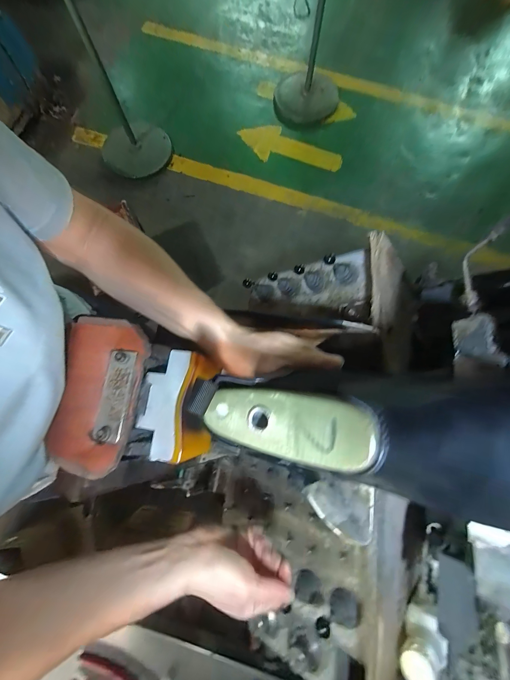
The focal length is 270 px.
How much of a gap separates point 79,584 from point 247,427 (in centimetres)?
27.6

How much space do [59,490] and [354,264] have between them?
564mm

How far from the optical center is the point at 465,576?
0.28m

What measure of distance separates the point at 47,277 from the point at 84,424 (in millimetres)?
145

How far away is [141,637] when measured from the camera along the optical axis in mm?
506

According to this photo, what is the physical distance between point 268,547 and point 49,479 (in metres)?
0.31

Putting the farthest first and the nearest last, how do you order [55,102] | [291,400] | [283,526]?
[55,102] → [283,526] → [291,400]

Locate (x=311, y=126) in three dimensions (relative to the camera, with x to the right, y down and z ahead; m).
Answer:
(0.414, -1.569, 1.947)

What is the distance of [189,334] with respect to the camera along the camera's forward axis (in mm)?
299

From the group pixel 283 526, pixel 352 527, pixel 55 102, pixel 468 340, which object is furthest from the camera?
pixel 55 102

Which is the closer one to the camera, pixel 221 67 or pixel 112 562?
pixel 112 562

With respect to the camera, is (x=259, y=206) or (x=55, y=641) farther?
(x=259, y=206)

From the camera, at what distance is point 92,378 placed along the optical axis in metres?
0.26

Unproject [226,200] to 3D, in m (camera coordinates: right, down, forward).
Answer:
(-0.183, -0.889, 1.689)

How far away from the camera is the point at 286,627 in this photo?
1.527ft

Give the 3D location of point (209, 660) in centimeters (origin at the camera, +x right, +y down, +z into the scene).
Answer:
(-8.6, 59.9, 49.5)

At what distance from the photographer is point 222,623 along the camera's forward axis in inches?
22.28

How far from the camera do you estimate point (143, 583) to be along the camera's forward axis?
273 mm

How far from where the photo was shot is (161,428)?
0.801 feet

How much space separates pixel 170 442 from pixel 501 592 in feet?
0.89

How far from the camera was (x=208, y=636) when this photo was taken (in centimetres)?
53.1

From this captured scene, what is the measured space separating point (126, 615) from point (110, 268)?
13.91 inches

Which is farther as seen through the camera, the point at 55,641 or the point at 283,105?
the point at 283,105
